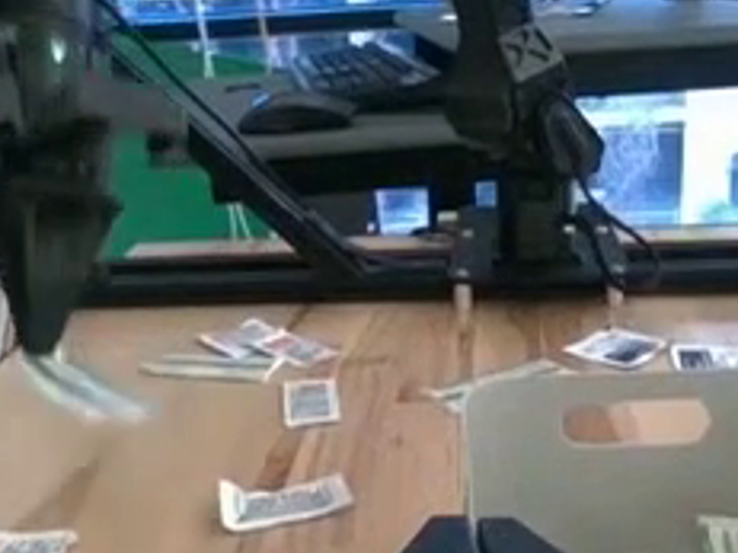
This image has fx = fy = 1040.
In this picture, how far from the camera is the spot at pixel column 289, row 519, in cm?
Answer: 46.9
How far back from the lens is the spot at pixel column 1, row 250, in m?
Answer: 0.468
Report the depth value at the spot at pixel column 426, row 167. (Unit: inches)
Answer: 41.8
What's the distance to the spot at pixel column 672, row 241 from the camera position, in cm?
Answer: 78.4
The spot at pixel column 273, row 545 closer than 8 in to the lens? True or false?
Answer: False
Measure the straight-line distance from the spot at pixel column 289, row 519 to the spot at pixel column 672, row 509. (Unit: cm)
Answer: 17.1
